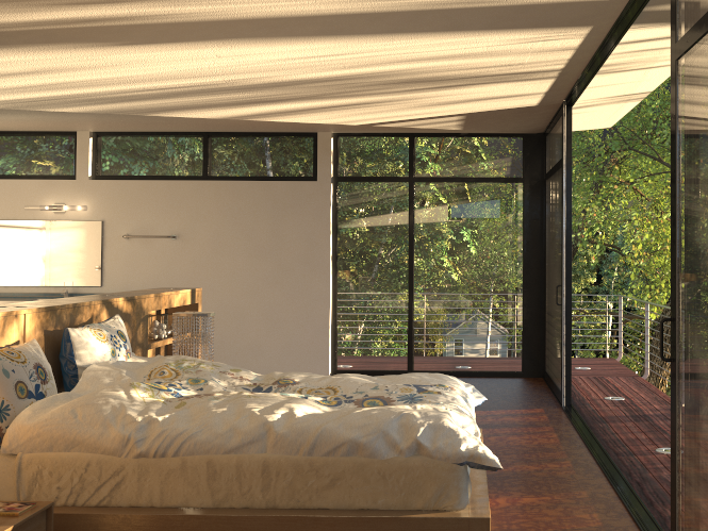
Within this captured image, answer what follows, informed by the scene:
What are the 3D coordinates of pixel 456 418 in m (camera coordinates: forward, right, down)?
(3.88, 0.42, 0.63)

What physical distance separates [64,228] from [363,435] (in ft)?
22.9

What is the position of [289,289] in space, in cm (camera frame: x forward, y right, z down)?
(963, -65, 24)

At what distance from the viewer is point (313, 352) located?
9608mm

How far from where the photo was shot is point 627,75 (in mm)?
6658

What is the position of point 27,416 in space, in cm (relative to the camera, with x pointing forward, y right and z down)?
(386, -127, 59)

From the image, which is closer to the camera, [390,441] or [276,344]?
[390,441]

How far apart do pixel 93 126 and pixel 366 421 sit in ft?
17.0

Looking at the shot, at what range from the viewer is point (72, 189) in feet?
32.4

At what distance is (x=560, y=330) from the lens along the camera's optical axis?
7761 millimetres

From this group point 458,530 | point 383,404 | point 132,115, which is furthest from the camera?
point 132,115

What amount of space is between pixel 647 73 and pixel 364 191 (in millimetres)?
3608

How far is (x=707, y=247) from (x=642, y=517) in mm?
1802

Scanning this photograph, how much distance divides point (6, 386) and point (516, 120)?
17.9ft

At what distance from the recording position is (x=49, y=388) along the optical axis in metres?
4.22

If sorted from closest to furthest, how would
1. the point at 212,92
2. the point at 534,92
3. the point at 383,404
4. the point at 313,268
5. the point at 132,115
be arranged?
the point at 383,404, the point at 212,92, the point at 132,115, the point at 534,92, the point at 313,268

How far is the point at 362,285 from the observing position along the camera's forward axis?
9.65 meters

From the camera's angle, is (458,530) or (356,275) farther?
(356,275)

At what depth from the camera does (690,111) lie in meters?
3.25

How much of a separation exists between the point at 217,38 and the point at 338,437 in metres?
1.84

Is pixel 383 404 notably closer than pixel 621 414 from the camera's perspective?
Yes

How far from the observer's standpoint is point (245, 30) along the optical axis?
4.13 m

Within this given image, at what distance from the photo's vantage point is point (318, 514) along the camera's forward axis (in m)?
3.55
